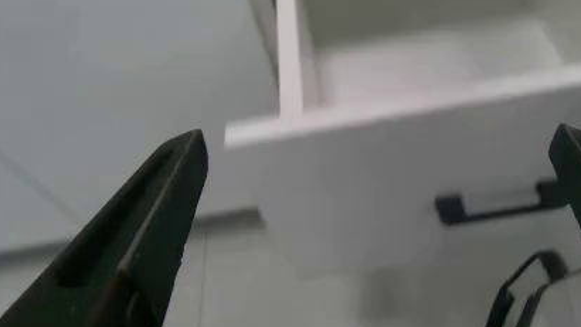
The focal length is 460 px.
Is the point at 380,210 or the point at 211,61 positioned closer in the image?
the point at 380,210

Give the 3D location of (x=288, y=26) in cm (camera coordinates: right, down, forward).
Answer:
(-0.2, -12.2, 41.3)

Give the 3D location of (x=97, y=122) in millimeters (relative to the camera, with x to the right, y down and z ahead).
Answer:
(-244, -53, 618)

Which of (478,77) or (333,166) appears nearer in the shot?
(333,166)

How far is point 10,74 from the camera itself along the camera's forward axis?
0.554 metres

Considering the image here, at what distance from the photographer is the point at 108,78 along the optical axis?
1.847 feet

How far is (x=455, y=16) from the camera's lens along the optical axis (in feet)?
1.909

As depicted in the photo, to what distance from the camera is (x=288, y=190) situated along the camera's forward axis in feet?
1.084

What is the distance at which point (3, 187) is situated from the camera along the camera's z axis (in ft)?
2.337

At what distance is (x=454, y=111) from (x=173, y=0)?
1.086 ft

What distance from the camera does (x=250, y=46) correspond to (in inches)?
20.98

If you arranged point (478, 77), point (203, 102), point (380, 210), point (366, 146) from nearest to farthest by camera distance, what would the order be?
1. point (366, 146)
2. point (380, 210)
3. point (478, 77)
4. point (203, 102)

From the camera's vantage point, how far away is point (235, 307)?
31.76 inches

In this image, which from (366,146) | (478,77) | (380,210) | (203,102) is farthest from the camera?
(203,102)

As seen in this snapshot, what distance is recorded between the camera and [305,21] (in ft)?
1.746

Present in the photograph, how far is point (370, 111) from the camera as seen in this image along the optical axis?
0.943ft

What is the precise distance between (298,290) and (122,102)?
16.55 inches

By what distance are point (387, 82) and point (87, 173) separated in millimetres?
446

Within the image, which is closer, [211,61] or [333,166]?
[333,166]

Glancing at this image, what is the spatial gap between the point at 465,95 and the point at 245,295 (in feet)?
2.066

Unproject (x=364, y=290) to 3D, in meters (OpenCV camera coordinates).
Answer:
(0.125, 0.214, 0.771)

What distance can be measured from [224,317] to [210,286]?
0.215ft

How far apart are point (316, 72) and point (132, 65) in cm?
21.1
